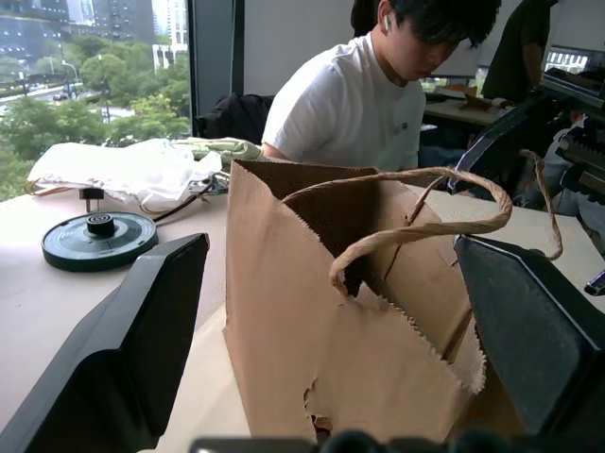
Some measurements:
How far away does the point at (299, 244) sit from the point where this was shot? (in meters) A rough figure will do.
approx. 0.15 m
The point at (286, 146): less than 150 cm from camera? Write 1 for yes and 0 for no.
1
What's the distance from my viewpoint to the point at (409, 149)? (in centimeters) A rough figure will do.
approx. 94 cm
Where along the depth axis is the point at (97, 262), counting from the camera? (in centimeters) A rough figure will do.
approx. 37 cm
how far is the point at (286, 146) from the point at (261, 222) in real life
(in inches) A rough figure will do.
approx. 25 in
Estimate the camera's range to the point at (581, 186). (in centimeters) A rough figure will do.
approx. 20 cm
